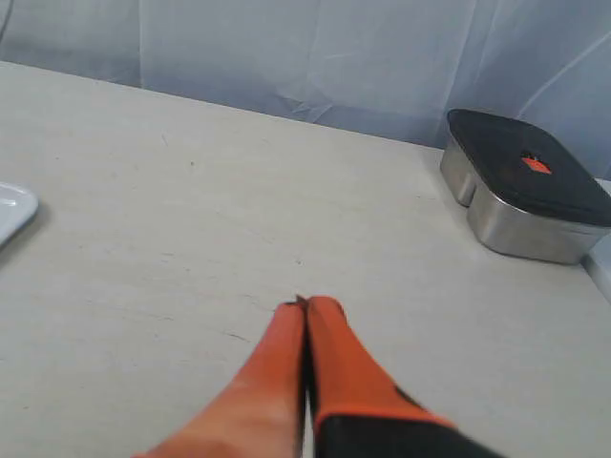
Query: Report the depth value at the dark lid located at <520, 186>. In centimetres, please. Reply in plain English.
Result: 49.8 cm from the camera.
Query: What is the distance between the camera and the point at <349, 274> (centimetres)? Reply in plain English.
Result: Somewhere near 42.9 cm.
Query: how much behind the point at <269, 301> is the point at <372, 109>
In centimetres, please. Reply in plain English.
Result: Depth difference is 35.2 cm.
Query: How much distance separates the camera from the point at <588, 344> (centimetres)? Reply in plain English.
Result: 42.4 cm or so.
